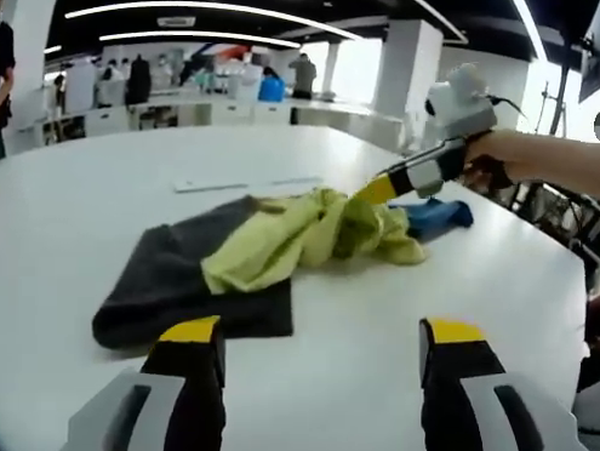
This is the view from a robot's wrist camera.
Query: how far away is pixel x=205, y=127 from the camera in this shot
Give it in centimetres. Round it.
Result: 86 centimetres
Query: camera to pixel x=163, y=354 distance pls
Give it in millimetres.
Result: 79 millimetres
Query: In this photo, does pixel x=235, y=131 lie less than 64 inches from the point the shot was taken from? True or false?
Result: true
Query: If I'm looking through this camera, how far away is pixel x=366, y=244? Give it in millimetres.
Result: 273 millimetres
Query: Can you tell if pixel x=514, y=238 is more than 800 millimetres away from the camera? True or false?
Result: false
